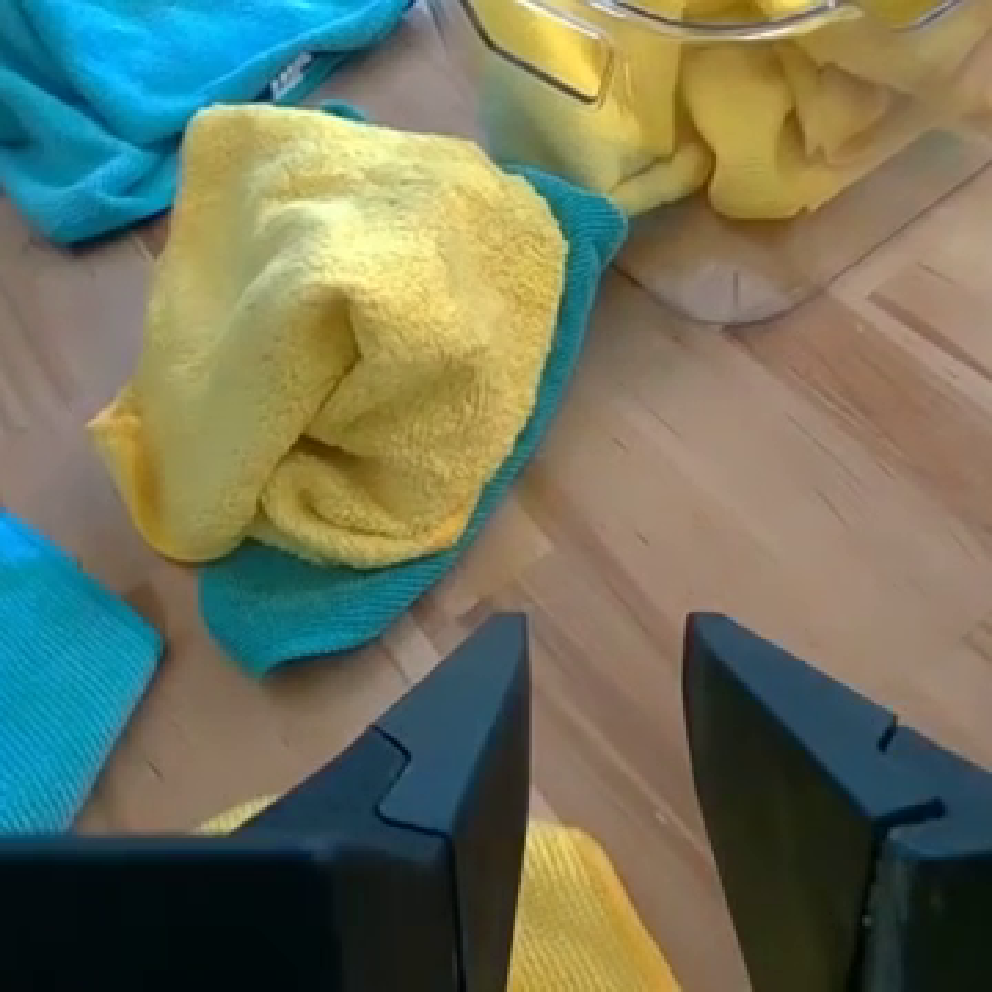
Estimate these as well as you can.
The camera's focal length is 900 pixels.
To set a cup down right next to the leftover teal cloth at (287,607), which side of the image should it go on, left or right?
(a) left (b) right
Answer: a
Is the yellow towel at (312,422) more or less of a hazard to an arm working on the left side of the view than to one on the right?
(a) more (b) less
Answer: a
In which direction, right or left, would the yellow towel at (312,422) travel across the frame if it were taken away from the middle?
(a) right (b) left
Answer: b
